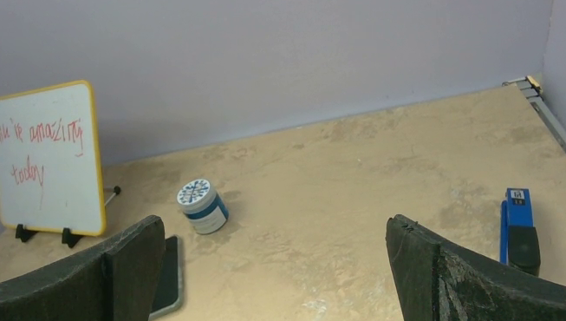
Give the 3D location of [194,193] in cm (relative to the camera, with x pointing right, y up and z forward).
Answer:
(-14.1, -5.4, 59.6)

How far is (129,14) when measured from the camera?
72.1cm

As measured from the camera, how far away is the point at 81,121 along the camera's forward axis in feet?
2.196

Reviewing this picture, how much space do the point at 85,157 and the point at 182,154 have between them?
0.224m

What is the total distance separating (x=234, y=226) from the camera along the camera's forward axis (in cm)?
61.3

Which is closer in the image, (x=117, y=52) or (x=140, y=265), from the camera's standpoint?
(x=140, y=265)

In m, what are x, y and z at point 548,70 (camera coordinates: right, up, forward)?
(0.458, 0.154, 0.659)

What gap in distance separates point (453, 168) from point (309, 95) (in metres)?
0.325

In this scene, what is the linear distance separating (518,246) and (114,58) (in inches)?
30.31

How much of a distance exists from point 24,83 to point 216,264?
0.648 m

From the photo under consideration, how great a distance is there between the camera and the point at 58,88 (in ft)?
2.272

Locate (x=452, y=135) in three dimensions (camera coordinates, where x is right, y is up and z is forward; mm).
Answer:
(279, 40, 623)

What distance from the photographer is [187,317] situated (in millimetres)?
498

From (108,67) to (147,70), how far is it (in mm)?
86

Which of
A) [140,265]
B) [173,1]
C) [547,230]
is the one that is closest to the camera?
[140,265]

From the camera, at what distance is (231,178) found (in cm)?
72.3

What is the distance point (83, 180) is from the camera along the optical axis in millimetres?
676

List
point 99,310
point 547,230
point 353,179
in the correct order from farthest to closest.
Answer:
point 353,179 > point 547,230 > point 99,310

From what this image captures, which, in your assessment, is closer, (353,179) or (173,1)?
(353,179)

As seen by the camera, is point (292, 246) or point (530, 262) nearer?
point (530, 262)

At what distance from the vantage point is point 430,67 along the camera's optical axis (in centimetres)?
71.1

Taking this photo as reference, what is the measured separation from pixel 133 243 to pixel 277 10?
2.099 feet

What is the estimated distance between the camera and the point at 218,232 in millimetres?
613
